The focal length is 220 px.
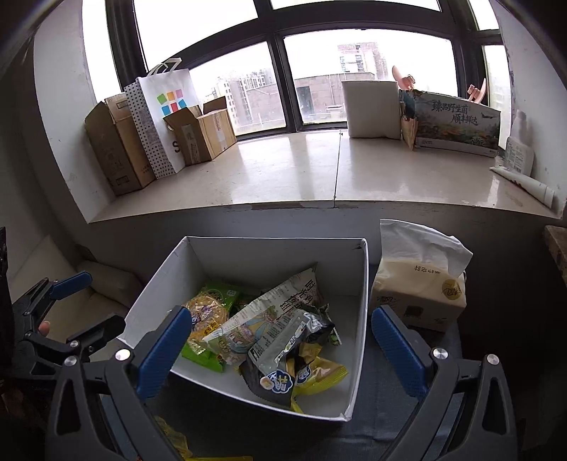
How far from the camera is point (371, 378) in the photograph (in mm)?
227

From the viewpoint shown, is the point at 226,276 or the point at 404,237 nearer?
the point at 404,237

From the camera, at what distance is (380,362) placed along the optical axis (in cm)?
23.9

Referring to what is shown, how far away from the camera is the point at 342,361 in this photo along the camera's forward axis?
25.5cm

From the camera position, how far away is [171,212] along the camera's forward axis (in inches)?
17.22

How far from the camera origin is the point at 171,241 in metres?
0.502

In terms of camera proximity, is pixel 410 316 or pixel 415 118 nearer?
pixel 410 316

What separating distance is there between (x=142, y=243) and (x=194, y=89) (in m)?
0.690

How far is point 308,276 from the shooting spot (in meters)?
0.292

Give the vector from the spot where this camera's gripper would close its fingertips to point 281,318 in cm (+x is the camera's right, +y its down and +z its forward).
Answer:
(0.2, 6.0, 14.6)

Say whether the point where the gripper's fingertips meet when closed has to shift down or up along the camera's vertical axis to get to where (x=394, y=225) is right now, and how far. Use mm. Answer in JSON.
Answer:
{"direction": "up", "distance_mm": 62}

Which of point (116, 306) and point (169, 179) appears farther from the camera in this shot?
point (116, 306)

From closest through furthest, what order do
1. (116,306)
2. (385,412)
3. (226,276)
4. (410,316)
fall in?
(385,412) < (410,316) < (226,276) < (116,306)

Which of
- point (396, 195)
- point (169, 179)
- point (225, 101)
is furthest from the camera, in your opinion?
point (225, 101)

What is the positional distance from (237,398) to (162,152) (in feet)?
2.513

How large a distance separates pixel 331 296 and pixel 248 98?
32.39 inches

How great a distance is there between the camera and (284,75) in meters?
0.623

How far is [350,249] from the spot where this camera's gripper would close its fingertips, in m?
0.168

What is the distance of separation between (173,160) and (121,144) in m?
0.220

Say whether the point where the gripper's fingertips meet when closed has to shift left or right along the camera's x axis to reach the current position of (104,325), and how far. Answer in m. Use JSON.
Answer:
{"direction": "left", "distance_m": 0.130}

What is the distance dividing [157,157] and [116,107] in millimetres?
266

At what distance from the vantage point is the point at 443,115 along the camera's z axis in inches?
14.45

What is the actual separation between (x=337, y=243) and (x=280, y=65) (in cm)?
73.7

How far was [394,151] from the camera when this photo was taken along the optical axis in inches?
17.49

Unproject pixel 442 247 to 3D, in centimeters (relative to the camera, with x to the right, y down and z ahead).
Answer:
(19.1, 0.2, 20.4)

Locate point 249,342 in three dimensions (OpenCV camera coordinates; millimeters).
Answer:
(-38, 121, 255)

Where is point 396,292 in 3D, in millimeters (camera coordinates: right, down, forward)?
(145, 58, 239)
